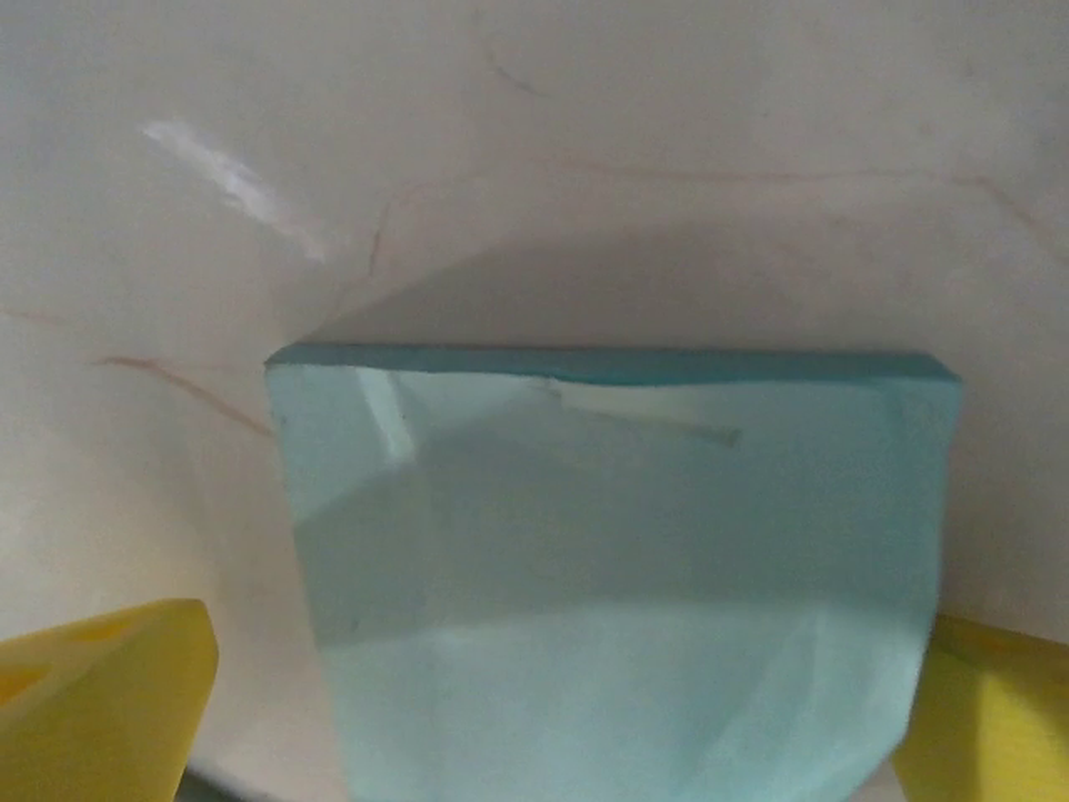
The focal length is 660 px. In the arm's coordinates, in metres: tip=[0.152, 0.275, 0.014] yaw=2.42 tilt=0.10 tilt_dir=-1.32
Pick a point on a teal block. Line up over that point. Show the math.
Teal block: pixel (610, 568)
Spot straight below the gripper: (540, 635)
Error right in the image ≈ 0.008 m
Error up in the image ≈ 0.021 m
Image right, in the arm's axes = (cos(yaw), sin(yaw)) = (cos(2.42), sin(2.42)) = (-0.751, 0.661)
Image up, in the arm's axes = (-sin(yaw), cos(yaw)) = (-0.661, -0.751)
Move = error right * image right + error up * image up = 0.008 * (-0.751, 0.661) + 0.021 * (-0.661, -0.751) = (-0.020, -0.010) m
Goal = tip + move = (0.152, 0.275) + (-0.020, -0.010) = (0.132, 0.265) m
Distance to move = sqrt((-0.020)^2 + (-0.010)^2) = 0.022 m
Lined up to begin with (within 0.02 m)? 0.022 >= 0.02, so no
